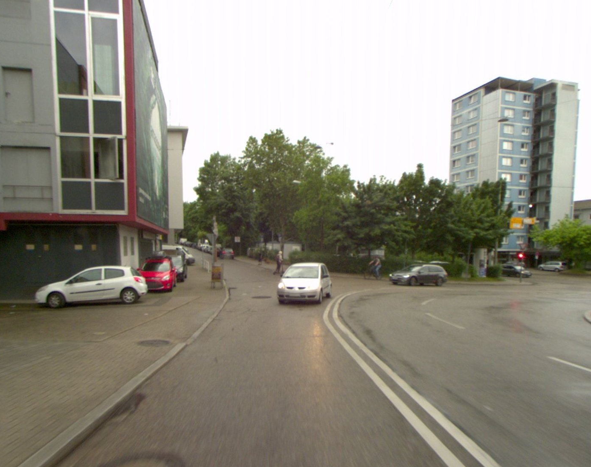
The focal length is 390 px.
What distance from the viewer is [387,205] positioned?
35548 mm

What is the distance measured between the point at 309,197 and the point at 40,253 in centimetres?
2495

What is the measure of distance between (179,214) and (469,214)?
30.6 m

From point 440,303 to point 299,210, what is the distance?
959 inches

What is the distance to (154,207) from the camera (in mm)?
21184

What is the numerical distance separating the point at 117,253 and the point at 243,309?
6.78m

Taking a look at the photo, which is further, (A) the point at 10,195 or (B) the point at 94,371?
(A) the point at 10,195

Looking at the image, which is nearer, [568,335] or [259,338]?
[259,338]

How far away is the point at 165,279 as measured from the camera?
1881cm

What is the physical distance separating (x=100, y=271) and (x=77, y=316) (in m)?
2.47

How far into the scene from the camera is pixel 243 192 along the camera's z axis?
208 feet

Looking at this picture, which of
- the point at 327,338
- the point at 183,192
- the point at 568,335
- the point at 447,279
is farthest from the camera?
the point at 183,192

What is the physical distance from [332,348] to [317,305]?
7.26 m

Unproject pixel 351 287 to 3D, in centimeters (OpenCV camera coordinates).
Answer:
(311, 311, 2189)

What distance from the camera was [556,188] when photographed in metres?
71.5

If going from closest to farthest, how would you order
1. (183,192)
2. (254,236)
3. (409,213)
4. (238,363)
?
(238,363)
(409,213)
(183,192)
(254,236)

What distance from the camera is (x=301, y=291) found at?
14820 mm

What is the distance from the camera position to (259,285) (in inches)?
949

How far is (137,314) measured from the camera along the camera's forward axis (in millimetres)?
12412

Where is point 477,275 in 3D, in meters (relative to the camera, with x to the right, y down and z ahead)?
(17.62, 4.29, 38.80)

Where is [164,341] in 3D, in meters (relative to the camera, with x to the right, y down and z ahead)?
(-2.96, 2.44, 8.35)

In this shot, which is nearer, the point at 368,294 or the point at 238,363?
the point at 238,363

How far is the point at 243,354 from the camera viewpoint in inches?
278
